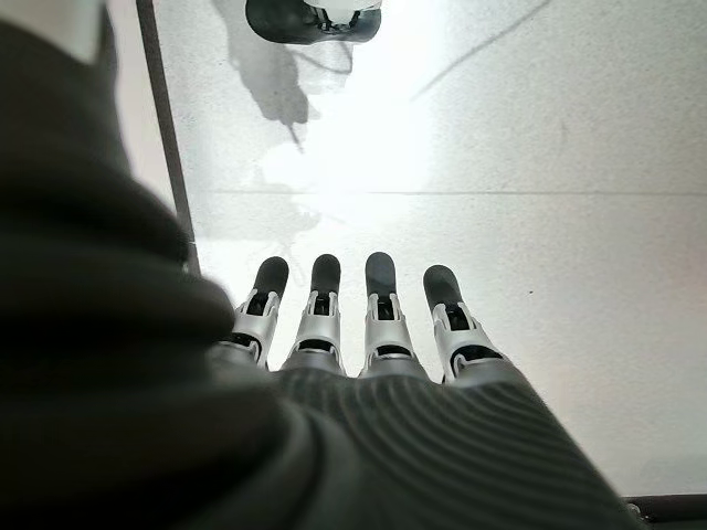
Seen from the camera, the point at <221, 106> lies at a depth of 502 mm.
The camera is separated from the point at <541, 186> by 510 mm.
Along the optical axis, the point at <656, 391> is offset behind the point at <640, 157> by 163 mm.
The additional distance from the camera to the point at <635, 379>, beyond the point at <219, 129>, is 117 mm.
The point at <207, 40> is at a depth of 465 mm.
